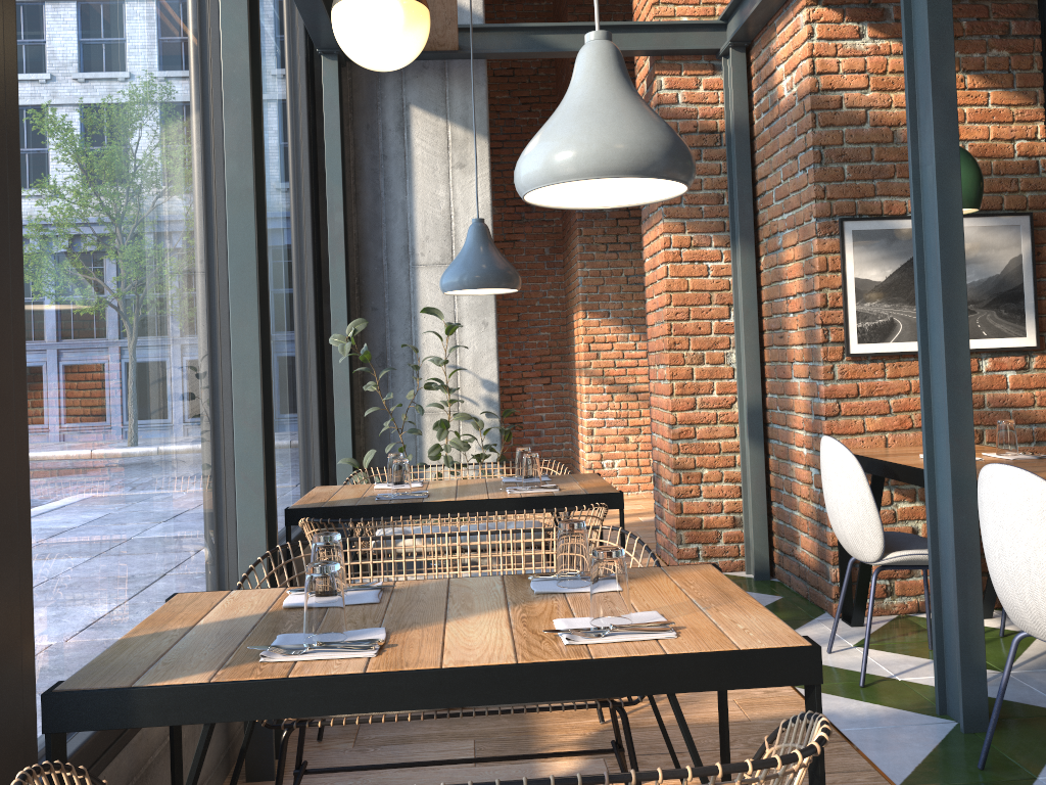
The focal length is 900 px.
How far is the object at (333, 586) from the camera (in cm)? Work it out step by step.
Edge pixels: (338, 562), (304, 644)
Physical size ≈ 16.1 cm
Size in pixels = √((338 − 304)² + (644 − 562)²) = 89 px
Depth = focal length × physical size / size in pixels = 900 × 16.1 / 89 = 162.8 cm
